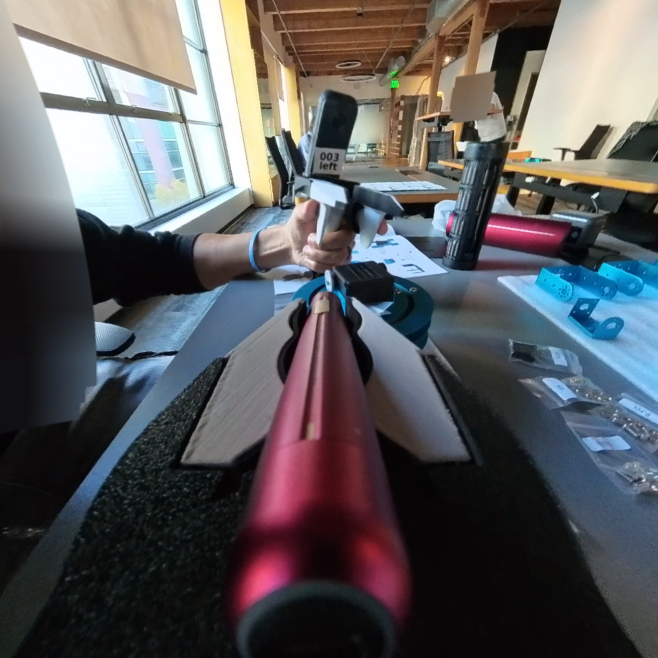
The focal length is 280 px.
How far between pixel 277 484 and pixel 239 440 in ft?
0.085

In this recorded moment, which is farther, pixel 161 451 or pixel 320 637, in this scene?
pixel 161 451

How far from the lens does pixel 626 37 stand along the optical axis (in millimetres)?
3784

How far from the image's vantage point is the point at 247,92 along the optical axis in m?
3.902

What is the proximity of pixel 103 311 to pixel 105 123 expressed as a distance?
5.114 ft

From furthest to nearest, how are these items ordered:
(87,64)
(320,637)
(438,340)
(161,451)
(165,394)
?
(87,64)
(438,340)
(165,394)
(161,451)
(320,637)

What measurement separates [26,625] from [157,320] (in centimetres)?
193.1

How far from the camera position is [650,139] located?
253.2 cm

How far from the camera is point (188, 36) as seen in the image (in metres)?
3.340

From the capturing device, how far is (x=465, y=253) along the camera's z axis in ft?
1.488

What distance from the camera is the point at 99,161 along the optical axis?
6.758ft

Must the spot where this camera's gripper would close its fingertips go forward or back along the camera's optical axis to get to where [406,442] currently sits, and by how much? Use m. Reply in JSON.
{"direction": "back", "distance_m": 0.086}

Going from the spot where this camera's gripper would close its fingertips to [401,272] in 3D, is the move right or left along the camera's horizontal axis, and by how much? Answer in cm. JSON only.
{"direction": "right", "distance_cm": 12.2}

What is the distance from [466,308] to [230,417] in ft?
1.181

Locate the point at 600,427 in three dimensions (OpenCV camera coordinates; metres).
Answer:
(0.207, 0.075, 0.210)

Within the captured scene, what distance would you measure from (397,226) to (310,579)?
2.420 feet

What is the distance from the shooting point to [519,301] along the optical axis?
1.223ft

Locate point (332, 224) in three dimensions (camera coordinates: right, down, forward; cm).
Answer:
(0.4, -12.4, 32.9)

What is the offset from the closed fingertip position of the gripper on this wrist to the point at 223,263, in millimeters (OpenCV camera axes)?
(-171, -91, 297)

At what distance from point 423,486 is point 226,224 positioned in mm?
4142

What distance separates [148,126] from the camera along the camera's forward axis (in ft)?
8.675

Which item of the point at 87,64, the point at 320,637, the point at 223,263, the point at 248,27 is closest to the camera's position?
the point at 320,637

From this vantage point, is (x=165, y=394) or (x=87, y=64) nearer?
(x=165, y=394)

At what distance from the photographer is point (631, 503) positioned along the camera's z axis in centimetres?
16.6

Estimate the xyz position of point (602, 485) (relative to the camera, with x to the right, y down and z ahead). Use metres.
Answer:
(0.174, 0.099, 0.175)

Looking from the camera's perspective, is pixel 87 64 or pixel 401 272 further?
pixel 87 64

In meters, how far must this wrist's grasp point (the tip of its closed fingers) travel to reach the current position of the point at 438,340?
0.199
